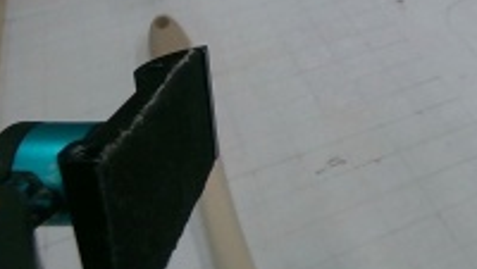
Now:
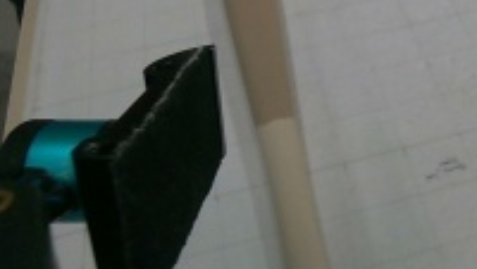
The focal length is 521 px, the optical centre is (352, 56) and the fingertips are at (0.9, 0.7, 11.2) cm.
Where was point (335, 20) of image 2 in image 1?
[243, 75]
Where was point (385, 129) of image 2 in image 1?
[284, 144]
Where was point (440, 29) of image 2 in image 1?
[324, 72]
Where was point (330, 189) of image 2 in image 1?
[243, 190]
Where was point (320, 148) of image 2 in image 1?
[234, 163]
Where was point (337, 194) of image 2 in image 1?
[248, 192]
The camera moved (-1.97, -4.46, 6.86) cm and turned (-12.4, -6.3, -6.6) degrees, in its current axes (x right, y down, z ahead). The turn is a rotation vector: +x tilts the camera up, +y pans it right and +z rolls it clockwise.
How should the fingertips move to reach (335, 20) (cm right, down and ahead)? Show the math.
Match in image 1: (243, 75)
Lens distortion: small
Without the rotation = (243, 75) rotated by (12.4, 6.3, 6.6) degrees = (305, -48)
Shift in y = -48 - 20 = -68 px
Pixels from centre = -48 - 56 = -104 px
Depth = (focal length · move down - pixels from centre · move ahead) / shift = (521 · (-4.46) - (-104) · 6.86) / (-68) = (-2323.66 - (-713.44)) / (-68) = -1610.22 / (-68) = 23.7 cm
Right of the camera = (x - centre x) · depth / focal length = (335 - 352) · 23.7 / 521 = -0.8 cm
Down from the camera = (y - centre y) · depth / focal length = (20 - 56) · 23.7 / 521 = -1.6 cm
From the fingertips = (right, down, depth) - fingertips = (-0.8, -1.6, 23.7) - (0.9, 0.7, 11.2) = (-1.7, -2.3, 12.5) cm
If I closed now, would that point be between the fingertips? no
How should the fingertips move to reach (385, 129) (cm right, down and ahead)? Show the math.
Match in image 1: (284, 144)
Lens distortion: small
Without the rotation = (284, 144) rotated by (12.4, 6.3, 6.6) degrees = (339, 25)
Shift in y = 25 - 129 = -104 px
Pixels from centre = 25 - 56 = -31 px
Depth = (focal length · move down - pixels from centre · move ahead) / shift = (521 · (-4.46) - (-31) · 6.86) / (-104) = (-2323.66 - (-212.66)) / (-104) = -2111 / (-104) = 20.3 cm
Right of the camera = (x - centre x) · depth / focal length = (385 - 352) · 20.3 / 521 = 1.3 cm
Down from the camera = (y - centre y) · depth / focal length = (129 - 56) · 20.3 / 521 = 2.8 cm
From the fingertips = (right, down, depth) - fingertips = (1.3, 2.8, 20.3) - (0.9, 0.7, 11.2) = (0.4, 2.1, 9.1) cm
If I closed now, would that point be between the fingertips? no
